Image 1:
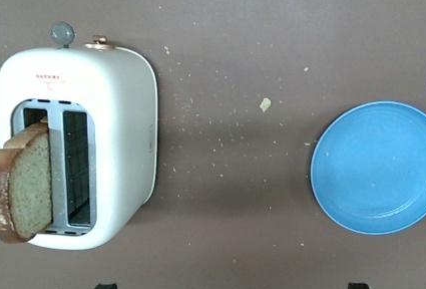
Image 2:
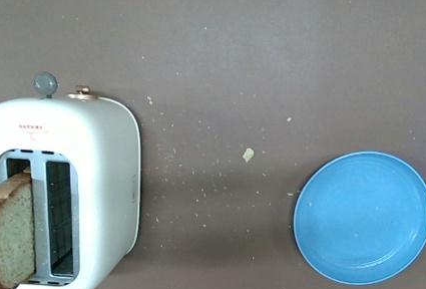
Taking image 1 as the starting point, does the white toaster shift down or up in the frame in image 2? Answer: down
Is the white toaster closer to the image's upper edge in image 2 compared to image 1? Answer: no
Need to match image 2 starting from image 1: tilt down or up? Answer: up
